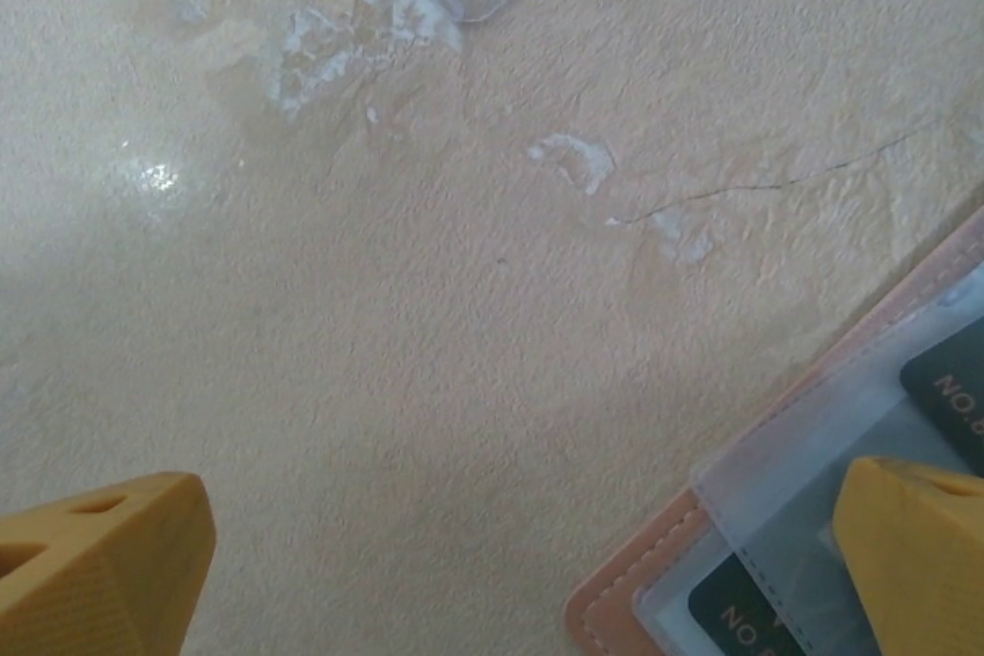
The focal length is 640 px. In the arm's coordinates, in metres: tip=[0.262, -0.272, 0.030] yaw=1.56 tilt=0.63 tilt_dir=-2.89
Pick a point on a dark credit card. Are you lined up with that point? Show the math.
Dark credit card: pixel (975, 385)
Going straight down, the gripper lands at: (536, 474)
Offset right in the image ≈ 0.066 m
Offset up in the image ≈ 0.016 m
Image right, in the arm's axes = (cos(yaw), sin(yaw)) = (cos(1.56), sin(1.56)) = (0.011, 1.000)
Image up, in the arm's axes = (-sin(yaw), cos(yaw)) = (-1.000, 0.011)
Move = offset right · image right + offset up · image up = 0.066 · (0.011, 1.000) + 0.016 · (-1.000, 0.011) = (-0.015, 0.066) m
Goal = tip + move = (0.262, -0.272) + (-0.015, 0.066) = (0.247, -0.206) m
Distance to move = √((-0.015)² + 0.066²) = 0.068 m
Lined up (within 0.02 m)? 0.068 ≥ 0.02, so no
